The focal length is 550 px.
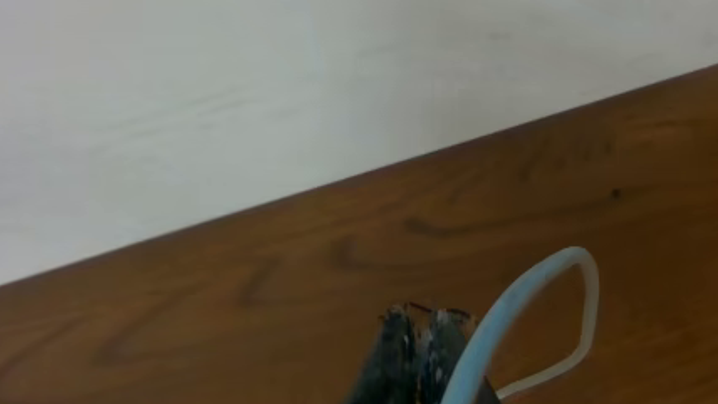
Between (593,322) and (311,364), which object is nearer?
(593,322)

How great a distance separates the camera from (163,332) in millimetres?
516

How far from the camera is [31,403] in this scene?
510 mm

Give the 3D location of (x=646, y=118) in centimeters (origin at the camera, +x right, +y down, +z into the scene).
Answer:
(28.6, -8.3, 51.3)

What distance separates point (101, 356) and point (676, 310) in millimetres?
496

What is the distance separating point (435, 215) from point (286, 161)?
0.488 feet

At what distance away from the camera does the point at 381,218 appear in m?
0.52

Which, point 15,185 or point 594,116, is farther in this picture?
point 594,116

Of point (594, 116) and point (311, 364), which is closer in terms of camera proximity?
point (311, 364)

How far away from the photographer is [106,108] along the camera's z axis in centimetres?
42.0

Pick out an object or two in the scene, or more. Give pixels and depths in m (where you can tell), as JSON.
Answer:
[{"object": "pale wall", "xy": [294, 51], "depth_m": 0.409}, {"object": "white cable", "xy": [489, 336]}]

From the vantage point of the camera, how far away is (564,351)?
0.43 m

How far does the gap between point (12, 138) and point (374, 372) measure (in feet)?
1.45

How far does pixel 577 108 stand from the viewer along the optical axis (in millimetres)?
536

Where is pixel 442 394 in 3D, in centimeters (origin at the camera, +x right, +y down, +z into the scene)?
(1.1, 2.5, 7.2)

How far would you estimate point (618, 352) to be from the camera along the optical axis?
16.36 inches

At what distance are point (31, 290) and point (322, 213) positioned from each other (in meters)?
0.30

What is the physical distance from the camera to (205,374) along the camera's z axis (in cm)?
48.7
